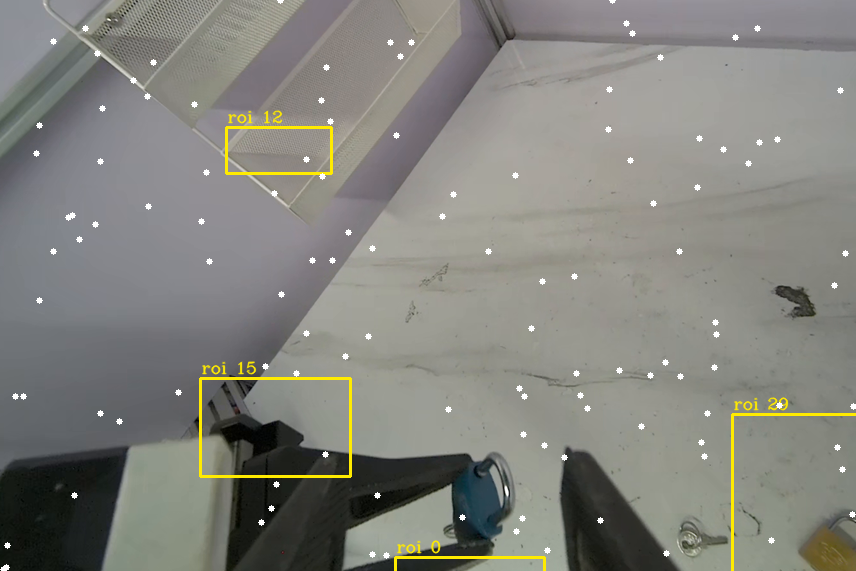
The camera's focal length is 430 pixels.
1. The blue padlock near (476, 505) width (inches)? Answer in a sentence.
I'd say 1.0 inches.
